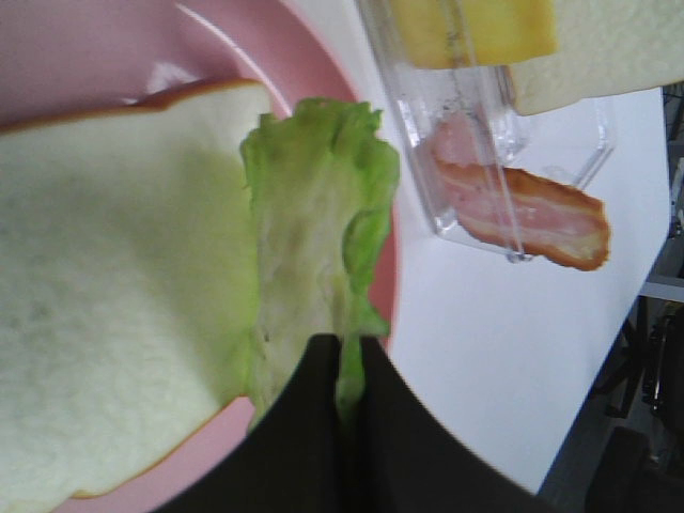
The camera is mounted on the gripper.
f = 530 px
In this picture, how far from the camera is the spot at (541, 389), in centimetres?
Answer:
about 40.3 centimetres
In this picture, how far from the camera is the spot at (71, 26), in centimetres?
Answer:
about 14.7 centimetres
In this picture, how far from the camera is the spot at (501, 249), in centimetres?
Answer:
about 25.3 centimetres
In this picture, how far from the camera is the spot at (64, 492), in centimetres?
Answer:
about 13.8 centimetres
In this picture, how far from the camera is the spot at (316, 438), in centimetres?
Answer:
about 7.6 centimetres
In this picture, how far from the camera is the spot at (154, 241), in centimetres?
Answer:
about 14.5 centimetres
